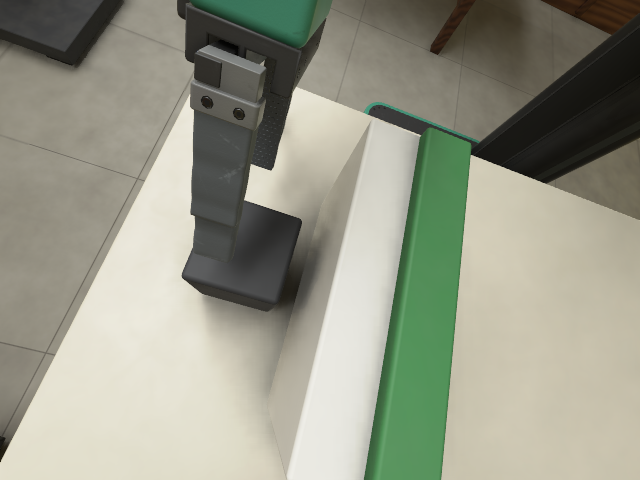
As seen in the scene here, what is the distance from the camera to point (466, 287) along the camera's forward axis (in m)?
0.385

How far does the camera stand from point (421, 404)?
0.497 ft

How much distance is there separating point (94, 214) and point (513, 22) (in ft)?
8.118

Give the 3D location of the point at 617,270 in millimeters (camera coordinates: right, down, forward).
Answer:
(448, 46, 452)

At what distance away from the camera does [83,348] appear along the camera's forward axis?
275 mm

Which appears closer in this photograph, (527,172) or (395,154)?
(395,154)

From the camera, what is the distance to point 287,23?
113 millimetres

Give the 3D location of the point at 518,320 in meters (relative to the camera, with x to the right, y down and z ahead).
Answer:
(0.257, 0.104, 0.388)

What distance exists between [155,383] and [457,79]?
6.126 ft

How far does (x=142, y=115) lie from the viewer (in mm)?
1140

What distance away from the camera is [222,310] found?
0.311 metres

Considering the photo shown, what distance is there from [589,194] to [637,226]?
142.6 cm

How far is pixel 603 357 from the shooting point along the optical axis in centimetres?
40.2

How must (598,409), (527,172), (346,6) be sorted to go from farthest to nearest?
(346,6) > (527,172) > (598,409)

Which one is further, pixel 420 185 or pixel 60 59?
pixel 60 59

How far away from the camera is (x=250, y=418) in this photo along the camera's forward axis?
11.39 inches

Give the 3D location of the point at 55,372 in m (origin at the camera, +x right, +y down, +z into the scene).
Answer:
(-0.234, 0.117, 0.266)

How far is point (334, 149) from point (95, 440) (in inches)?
15.27

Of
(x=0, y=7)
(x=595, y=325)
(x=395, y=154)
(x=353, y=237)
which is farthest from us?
(x=0, y=7)

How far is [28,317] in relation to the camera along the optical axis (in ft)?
2.902

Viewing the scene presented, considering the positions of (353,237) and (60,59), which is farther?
(60,59)

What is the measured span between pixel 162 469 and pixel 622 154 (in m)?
2.490

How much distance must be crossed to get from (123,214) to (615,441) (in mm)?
1271
